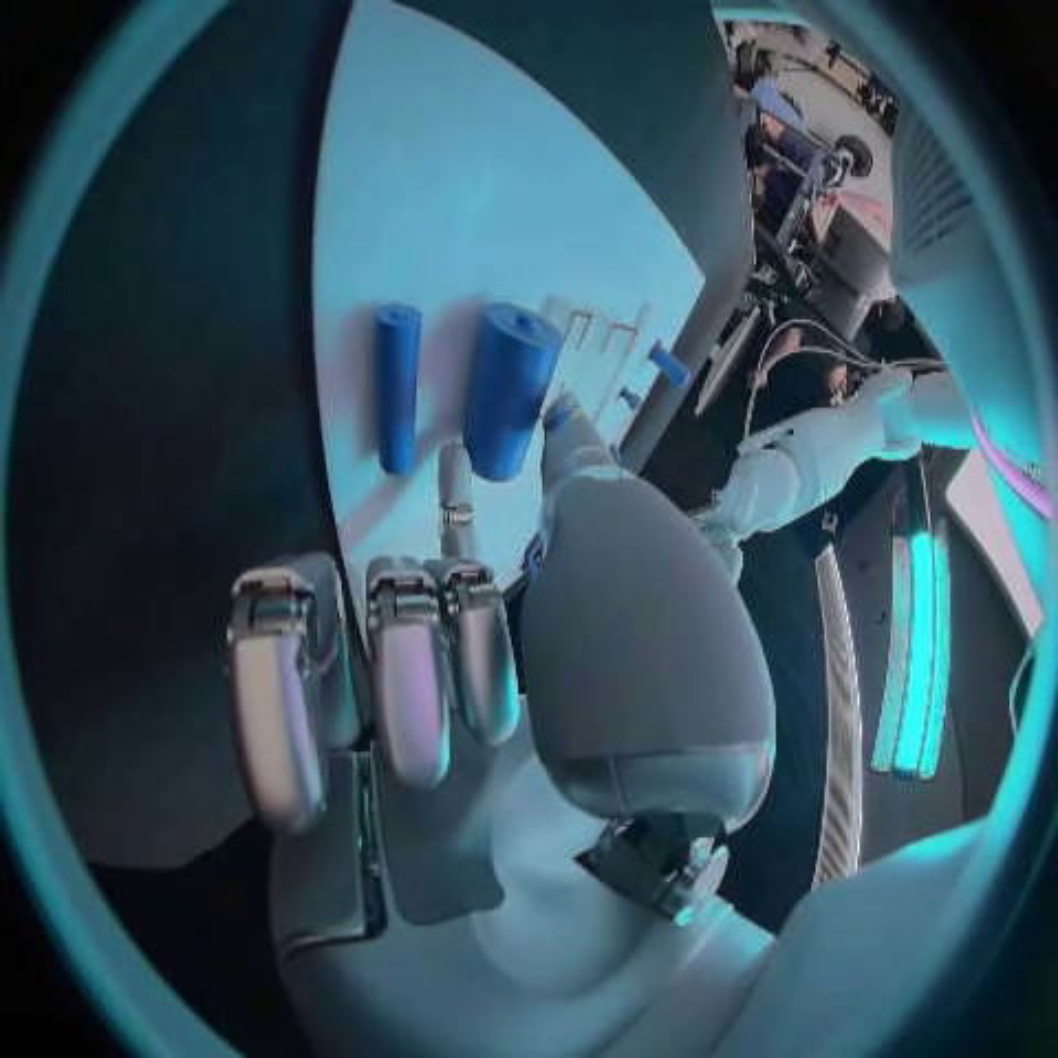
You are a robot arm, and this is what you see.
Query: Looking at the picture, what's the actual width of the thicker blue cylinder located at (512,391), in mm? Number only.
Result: 32
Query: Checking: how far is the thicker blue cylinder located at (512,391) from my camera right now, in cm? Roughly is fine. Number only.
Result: 11
